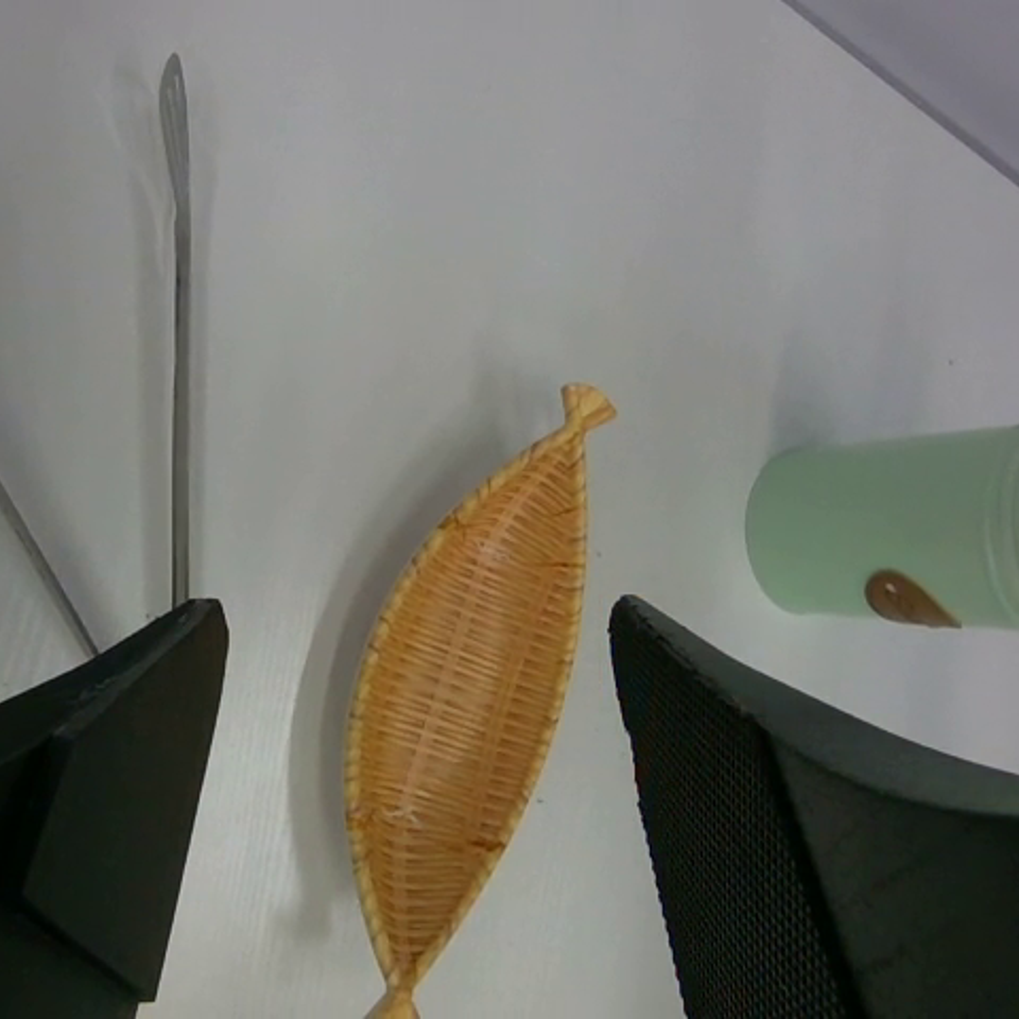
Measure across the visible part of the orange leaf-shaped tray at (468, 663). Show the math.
Actual size ≈ 22.8 cm
Edges: (374, 950), (544, 438)
Apparent size = √((544 - 374)² + (950 - 438)²) = 539 px
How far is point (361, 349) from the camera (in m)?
0.390
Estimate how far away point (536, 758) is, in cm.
38.9
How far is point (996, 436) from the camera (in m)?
0.399
